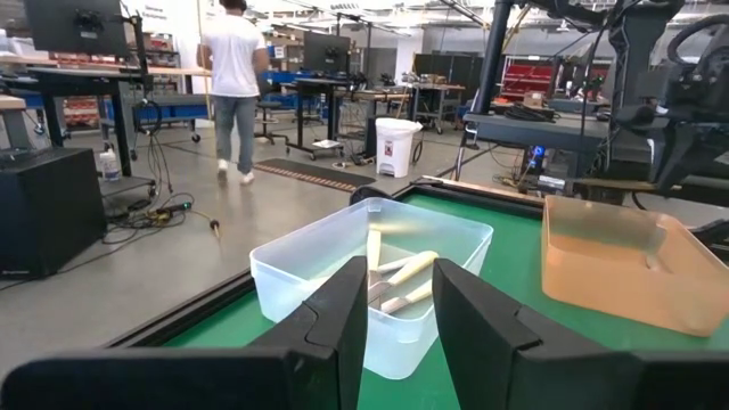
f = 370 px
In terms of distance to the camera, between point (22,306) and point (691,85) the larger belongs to point (22,306).
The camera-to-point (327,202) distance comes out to 11 feet.
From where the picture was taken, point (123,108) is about 10 feet away.
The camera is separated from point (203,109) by 16 feet.
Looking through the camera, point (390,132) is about 13 feet away.
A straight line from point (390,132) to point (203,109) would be 9 feet long.
